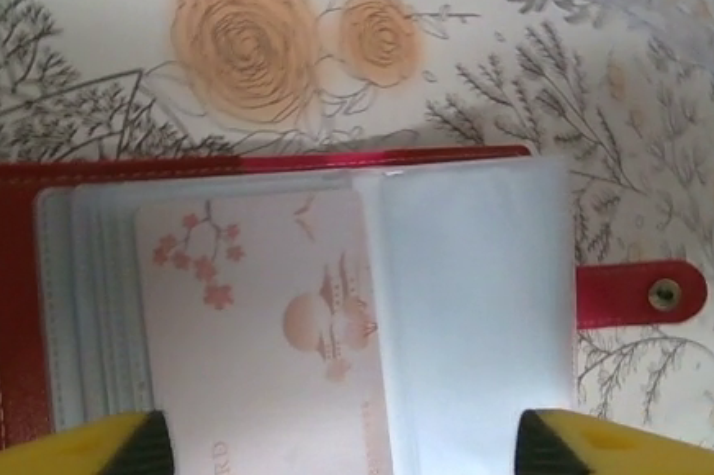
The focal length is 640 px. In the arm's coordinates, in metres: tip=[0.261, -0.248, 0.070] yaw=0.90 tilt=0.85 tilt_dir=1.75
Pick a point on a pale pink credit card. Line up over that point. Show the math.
Pale pink credit card: at (269, 336)
Going straight down, the gripper lands at: (209, 402)
Gap right in the image ≈ 0.014 m
Gap up in the image ≈ 0.013 m
Image right, in the arm's axes = (cos(yaw), sin(yaw)) = (cos(0.90), sin(0.90)) = (0.622, 0.783)
Image up, in the arm's axes = (-sin(yaw), cos(yaw)) = (-0.783, 0.622)
Move = gap right × image right + gap up × image up = 0.014 × (0.622, 0.783) + 0.013 × (-0.783, 0.622) = (-0.001, 0.019) m
Target = tip + move = (0.261, -0.248) + (-0.001, 0.019) = (0.260, -0.229) m
Length of the move = √((-0.001)² + 0.019²) = 0.019 m
Already lined up (within 0.02 m)? 0.019 < 0.02, so yes
